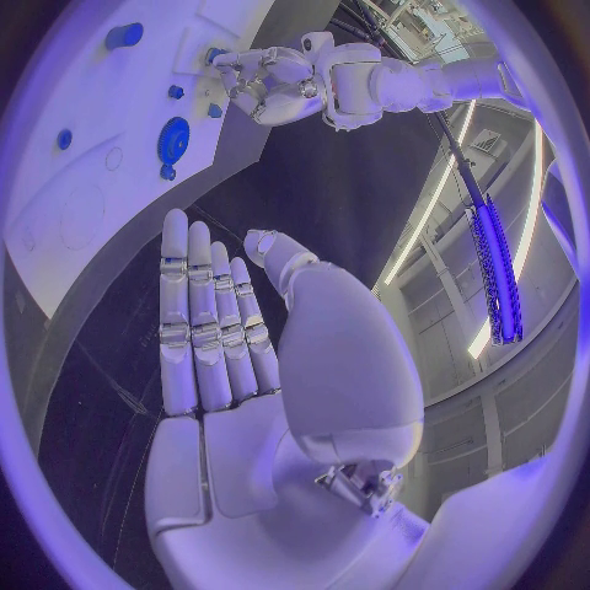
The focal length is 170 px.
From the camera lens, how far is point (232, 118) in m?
0.288

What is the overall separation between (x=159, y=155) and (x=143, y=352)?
620 mm

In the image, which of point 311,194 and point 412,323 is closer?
point 311,194

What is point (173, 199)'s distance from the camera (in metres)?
0.263

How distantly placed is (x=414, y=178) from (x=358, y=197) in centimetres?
51.1

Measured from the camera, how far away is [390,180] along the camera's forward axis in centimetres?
90.7

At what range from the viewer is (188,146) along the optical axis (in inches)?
8.46

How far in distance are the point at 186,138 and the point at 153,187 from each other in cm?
8.0

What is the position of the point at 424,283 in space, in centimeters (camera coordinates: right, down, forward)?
(226.3, -15.5, 222.3)

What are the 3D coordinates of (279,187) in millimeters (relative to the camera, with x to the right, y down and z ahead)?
(-57, -513, 909)

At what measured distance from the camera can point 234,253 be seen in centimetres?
91.6

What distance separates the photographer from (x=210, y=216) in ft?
2.938

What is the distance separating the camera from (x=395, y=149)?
81.9 cm

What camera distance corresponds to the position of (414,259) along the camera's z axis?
232.9 cm

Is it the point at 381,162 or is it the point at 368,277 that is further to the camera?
the point at 368,277

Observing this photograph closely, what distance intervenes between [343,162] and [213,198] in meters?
0.809

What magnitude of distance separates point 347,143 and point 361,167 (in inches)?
6.18

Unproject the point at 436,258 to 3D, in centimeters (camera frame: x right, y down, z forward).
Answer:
(213.5, -41.9, 181.0)

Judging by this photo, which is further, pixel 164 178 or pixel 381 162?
pixel 381 162

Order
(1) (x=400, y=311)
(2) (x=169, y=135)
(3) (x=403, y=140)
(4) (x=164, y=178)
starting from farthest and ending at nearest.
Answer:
(1) (x=400, y=311)
(3) (x=403, y=140)
(4) (x=164, y=178)
(2) (x=169, y=135)

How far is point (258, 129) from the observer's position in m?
0.462

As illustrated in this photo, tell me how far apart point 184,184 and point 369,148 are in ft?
3.520

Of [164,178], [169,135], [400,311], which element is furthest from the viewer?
[400,311]
